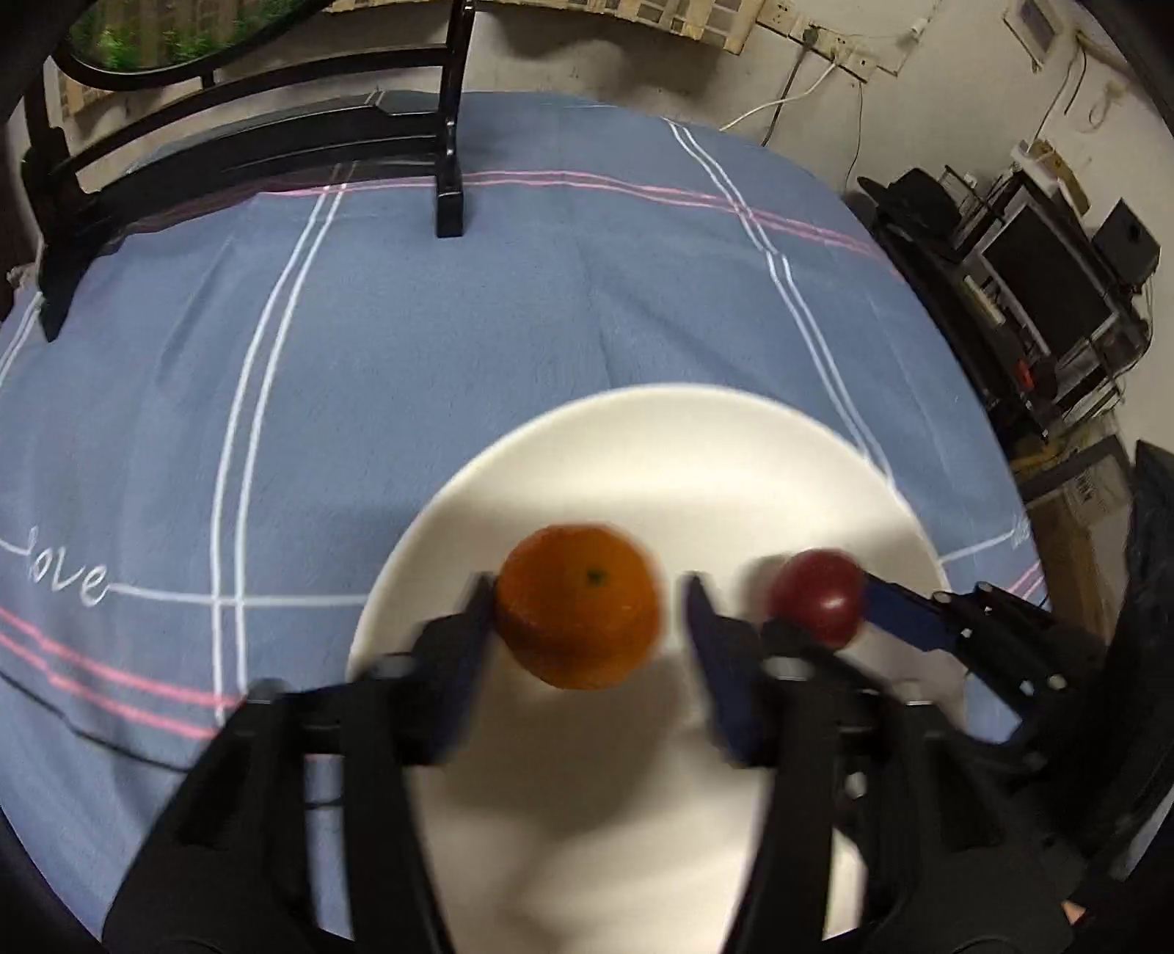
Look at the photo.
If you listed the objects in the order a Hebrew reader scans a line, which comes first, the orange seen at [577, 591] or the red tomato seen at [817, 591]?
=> The red tomato
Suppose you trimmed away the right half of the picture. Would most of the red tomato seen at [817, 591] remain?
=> No
